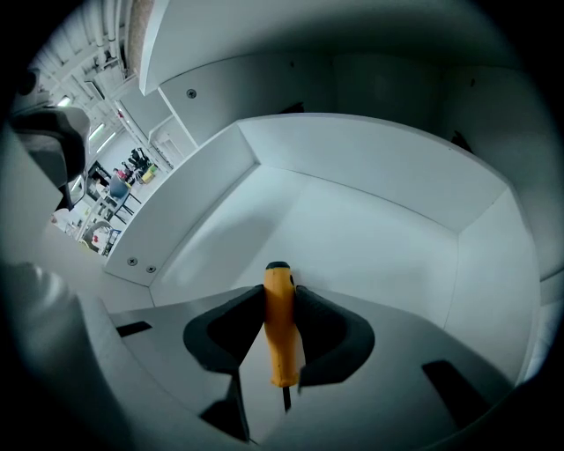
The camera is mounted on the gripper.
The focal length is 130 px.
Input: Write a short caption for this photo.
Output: Gripper holding an orange-handled tool over an open white drawer
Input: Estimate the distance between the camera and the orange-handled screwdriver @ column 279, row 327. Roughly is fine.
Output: around 90 millimeters
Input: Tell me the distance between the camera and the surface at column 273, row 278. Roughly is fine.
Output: around 99 millimeters
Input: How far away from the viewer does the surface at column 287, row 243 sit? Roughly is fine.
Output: around 136 millimeters
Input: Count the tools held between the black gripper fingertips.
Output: one
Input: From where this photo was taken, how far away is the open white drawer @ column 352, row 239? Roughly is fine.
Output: around 118 millimeters
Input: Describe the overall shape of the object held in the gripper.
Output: long and thin, roughly cylindrical
